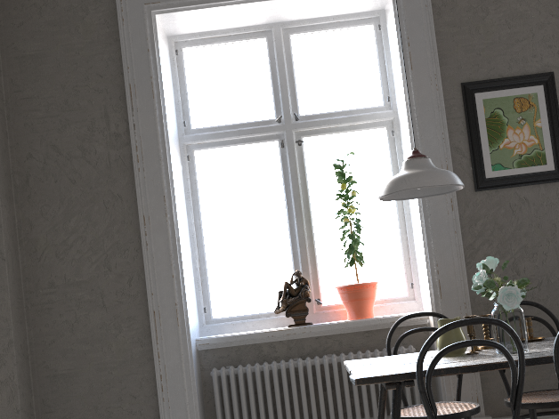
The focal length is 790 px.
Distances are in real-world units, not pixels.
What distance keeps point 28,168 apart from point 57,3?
38.0 inches

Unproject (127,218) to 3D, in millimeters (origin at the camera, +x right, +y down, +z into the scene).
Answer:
(-852, 52, 4454)

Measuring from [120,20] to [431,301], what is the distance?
2.35m

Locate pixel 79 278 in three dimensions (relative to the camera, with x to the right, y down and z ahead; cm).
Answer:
(-112, 39, 443)

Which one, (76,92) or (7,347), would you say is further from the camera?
(76,92)

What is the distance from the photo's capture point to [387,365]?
337 cm

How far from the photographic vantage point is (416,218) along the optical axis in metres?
4.53

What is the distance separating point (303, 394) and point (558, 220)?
172cm

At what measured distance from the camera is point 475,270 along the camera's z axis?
433 centimetres

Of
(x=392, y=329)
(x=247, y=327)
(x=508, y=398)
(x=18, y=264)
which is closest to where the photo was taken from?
(x=508, y=398)

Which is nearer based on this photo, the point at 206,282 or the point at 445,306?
the point at 445,306

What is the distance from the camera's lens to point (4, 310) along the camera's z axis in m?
4.22

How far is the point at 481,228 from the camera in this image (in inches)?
172

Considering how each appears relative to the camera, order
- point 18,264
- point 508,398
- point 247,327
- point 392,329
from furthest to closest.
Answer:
1. point 247,327
2. point 18,264
3. point 392,329
4. point 508,398

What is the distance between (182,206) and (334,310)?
3.59 ft

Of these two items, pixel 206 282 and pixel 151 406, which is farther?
pixel 206 282

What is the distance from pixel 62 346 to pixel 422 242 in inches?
82.3

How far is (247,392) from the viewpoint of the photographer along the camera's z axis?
4.52 metres

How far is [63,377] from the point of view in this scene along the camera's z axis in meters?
4.37

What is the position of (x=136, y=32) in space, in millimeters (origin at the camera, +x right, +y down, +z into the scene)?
(-807, -998, 4545)

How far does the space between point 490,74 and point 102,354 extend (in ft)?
8.78

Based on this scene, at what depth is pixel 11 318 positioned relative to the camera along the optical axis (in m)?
4.22

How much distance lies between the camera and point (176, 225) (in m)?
4.43
